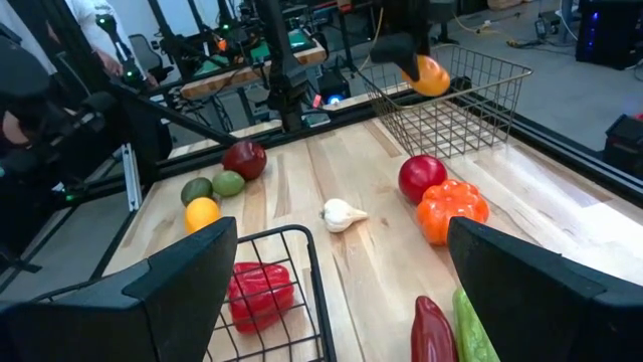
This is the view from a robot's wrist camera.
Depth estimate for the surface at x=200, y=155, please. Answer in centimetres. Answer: 79.5 cm
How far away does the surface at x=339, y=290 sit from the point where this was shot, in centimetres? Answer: 37.9 cm
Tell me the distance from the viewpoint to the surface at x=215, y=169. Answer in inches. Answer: 29.4 in
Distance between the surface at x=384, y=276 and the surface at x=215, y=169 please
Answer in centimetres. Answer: 50.1 cm
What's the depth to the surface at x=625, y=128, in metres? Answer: 1.256 m
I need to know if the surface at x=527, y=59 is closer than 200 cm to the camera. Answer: no
